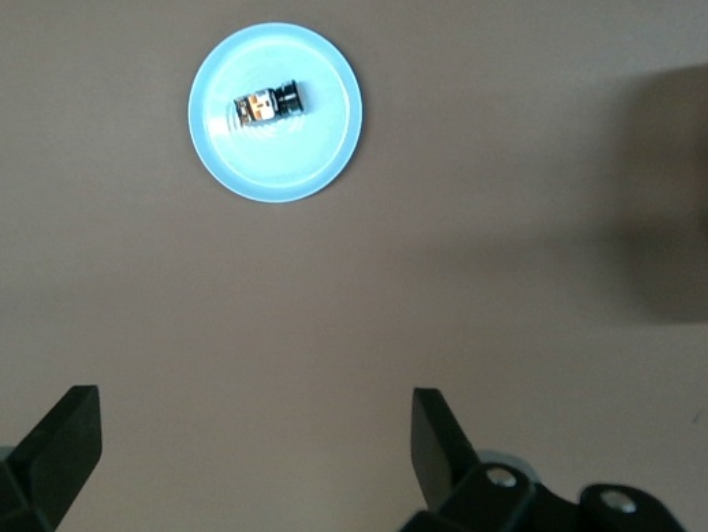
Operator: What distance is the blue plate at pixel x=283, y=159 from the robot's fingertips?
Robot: roughly 42.8 cm
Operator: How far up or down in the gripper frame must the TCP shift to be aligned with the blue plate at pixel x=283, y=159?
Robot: 8.8 cm up
